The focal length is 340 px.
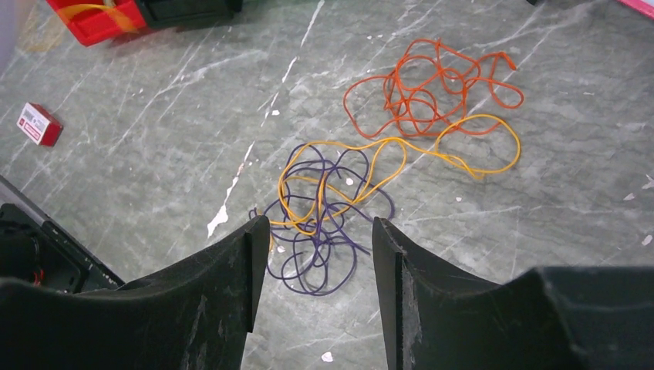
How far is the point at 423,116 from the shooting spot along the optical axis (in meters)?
0.302

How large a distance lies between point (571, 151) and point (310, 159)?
0.222m

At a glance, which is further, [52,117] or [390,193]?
[52,117]

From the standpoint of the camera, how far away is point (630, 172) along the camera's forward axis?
0.245 metres

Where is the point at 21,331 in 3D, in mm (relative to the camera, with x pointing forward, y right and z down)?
(35, -33, 16)

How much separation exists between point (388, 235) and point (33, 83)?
647 millimetres

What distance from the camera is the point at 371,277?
29.7 centimetres

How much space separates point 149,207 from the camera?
39.6cm

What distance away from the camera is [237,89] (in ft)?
1.238

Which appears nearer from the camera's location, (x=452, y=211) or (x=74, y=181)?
(x=452, y=211)

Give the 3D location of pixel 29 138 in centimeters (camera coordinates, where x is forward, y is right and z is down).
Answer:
(49.4, -45.4, -6.7)

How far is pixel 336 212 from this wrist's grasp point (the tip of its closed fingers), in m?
0.168

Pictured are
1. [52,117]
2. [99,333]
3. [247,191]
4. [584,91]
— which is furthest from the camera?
[52,117]

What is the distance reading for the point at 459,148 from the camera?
0.288 m

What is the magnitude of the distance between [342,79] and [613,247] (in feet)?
0.866

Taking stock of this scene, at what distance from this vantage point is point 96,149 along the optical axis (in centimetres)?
44.2

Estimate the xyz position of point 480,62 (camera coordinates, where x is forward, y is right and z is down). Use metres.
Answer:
(0.292, 0.130, -0.107)

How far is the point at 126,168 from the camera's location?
418 millimetres

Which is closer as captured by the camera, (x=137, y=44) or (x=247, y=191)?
(x=247, y=191)

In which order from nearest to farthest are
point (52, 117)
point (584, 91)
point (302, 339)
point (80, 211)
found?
point (584, 91) < point (302, 339) < point (80, 211) < point (52, 117)

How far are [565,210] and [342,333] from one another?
0.210m

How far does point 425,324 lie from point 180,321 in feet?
0.156

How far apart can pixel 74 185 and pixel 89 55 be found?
0.189m

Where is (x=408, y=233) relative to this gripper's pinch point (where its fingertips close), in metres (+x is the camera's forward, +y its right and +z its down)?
(0.143, 0.071, 0.025)

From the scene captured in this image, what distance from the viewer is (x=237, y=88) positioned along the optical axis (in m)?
0.377

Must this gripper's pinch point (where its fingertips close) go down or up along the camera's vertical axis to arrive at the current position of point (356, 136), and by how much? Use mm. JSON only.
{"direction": "up", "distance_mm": 63}

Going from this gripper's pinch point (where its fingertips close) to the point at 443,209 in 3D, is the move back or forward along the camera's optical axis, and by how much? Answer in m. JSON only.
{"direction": "forward", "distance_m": 0.136}
